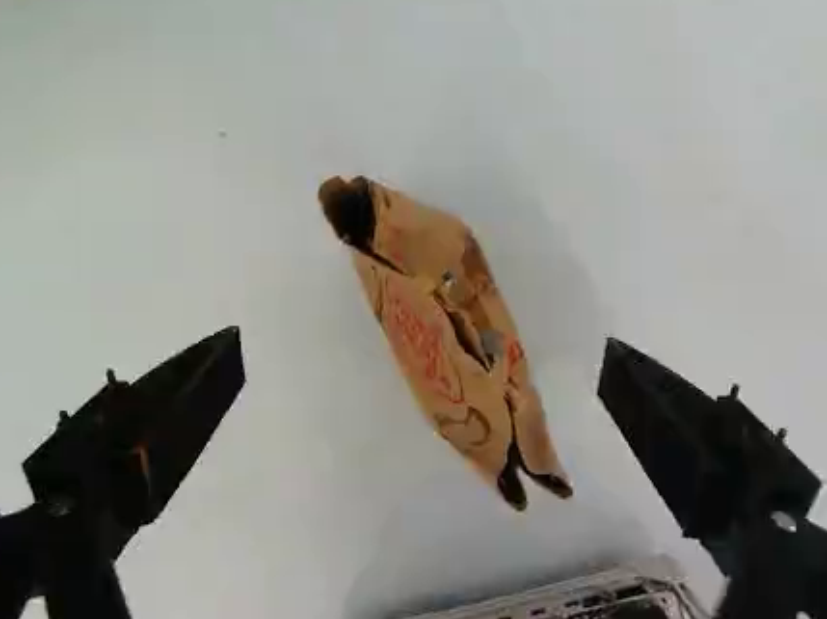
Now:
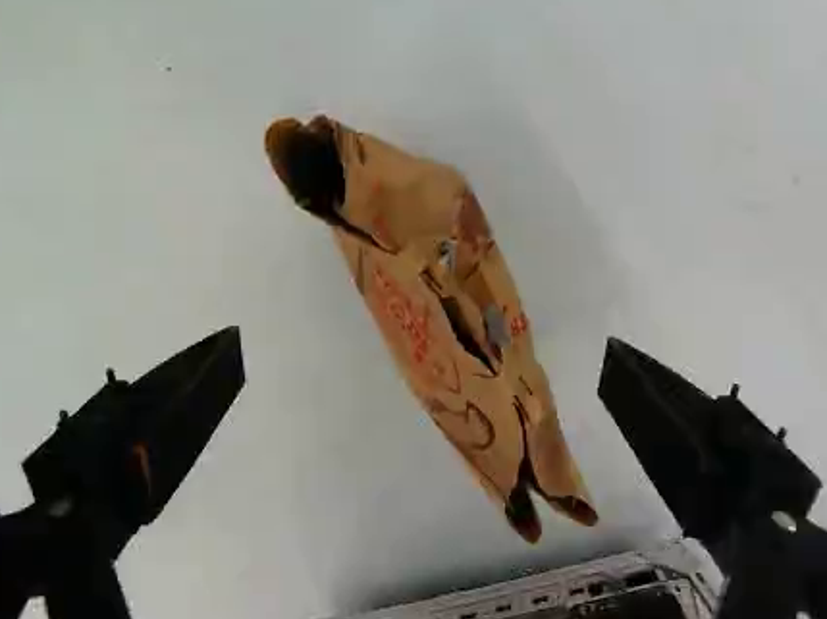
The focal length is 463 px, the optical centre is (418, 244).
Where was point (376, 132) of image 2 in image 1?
[399, 188]
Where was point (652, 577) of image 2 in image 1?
[641, 590]
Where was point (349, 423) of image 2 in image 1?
[365, 443]
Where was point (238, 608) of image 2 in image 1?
out of view
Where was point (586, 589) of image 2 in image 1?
[581, 601]
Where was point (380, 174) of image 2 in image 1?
[401, 220]
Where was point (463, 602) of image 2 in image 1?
[467, 614]
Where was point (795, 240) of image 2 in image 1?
[755, 282]
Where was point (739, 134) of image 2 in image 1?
[700, 191]
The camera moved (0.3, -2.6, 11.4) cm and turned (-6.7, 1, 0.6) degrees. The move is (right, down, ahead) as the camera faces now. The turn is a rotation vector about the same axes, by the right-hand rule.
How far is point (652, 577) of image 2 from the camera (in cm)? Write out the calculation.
Match in image 1: (641, 590)
Lens distortion: small
Corrected for the turn = (641, 590) rotated by (6.7, -1, -0.6) degrees = (618, 508)
Parallax in y = 508 - 577 = -69 px
Pixels from centre = 508 - 244 = 264 px
Depth = (focal length * move down - pixels from centre * move ahead) / parallax = (463 * (-2.6) - 264 * 11.4) / (-69) = (-1203.8 - 3009.6) / (-69) = -4213.4 / (-69) = 61.1 cm
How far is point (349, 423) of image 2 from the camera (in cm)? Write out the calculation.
Match in image 1: (365, 443)
Lens distortion: small
Corrected for the turn = (365, 443) rotated by (6.7, -1, -0.6) degrees = (361, 383)
Parallax in y = 383 - 423 = -40 px
Pixels from centre = 383 - 244 = 139 px
Depth = (focal length * move down - pixels from centre * move ahead) / parallax = (463 * (-2.6) - 139 * 11.4) / (-40) = (-1203.8 - 1584.6) / (-40) = -2788.4 / (-40) = 69.7 cm
